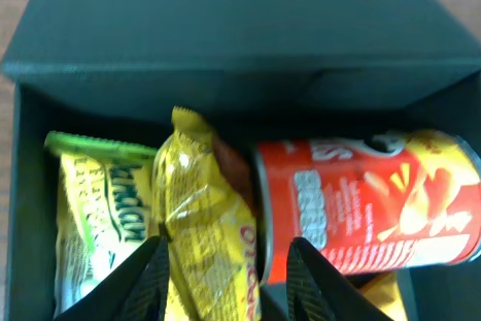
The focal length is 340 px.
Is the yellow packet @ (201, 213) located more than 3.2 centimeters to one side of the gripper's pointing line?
No
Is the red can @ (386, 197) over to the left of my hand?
No
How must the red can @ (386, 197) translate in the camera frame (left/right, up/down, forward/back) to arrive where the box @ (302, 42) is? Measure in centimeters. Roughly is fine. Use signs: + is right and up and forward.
(-3, 6, 0)
